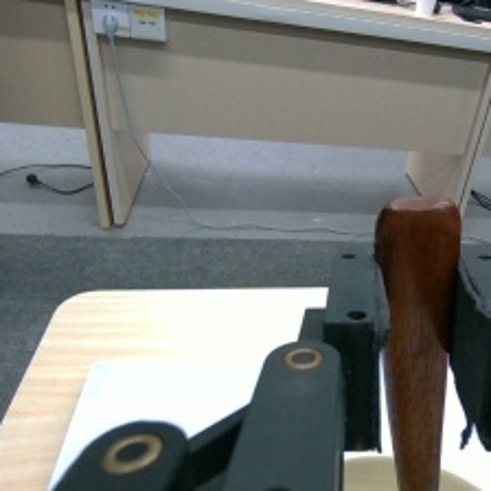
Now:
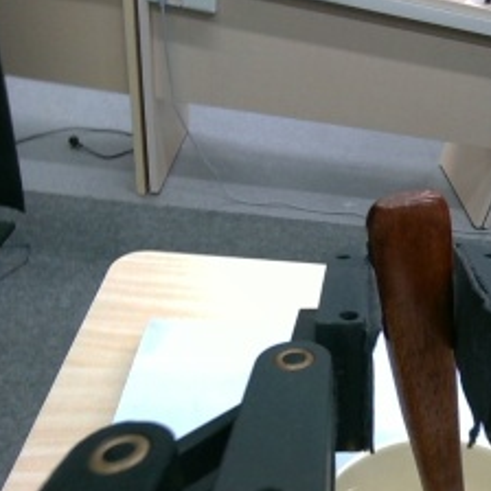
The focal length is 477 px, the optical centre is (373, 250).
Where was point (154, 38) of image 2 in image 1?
[106, 70]
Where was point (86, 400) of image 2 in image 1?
[30, 450]
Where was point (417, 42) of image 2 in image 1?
[370, 56]
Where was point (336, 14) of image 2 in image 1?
[287, 34]
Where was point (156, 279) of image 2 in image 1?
[104, 319]
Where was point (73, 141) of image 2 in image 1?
[31, 179]
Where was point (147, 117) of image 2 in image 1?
[105, 149]
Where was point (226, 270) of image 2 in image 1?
[176, 303]
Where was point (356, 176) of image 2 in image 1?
[323, 191]
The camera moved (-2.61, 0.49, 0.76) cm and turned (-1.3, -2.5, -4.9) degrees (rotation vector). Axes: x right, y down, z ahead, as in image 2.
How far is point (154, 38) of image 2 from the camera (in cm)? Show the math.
Same point in image 1: (106, 70)
Lens distortion: small
Corrected for the turn = (106, 70) rotated by (1.3, 2.5, 4.9) degrees = (147, 41)
Parallax in x = 147 - 154 = -7 px, too small to triangulate
Depth ~ 130.0 cm
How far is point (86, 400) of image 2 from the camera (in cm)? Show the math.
Same point in image 1: (30, 450)
Lens distortion: small
Corrected for the turn = (30, 450) rotated by (1.3, 2.5, 4.9) degrees = (49, 404)
Parallax in x = 49 - 86 = -37 px
Pixels from centre = 49 - 373 = -324 px
Depth = (focal length * move right - pixels from centre * move ahead) / parallax = (477 * (-2.61) - (-324) * 0.76) / (-37) = (-1244.97 - (-246.24)) / (-37) = -998.73 / (-37) = 27.0 cm
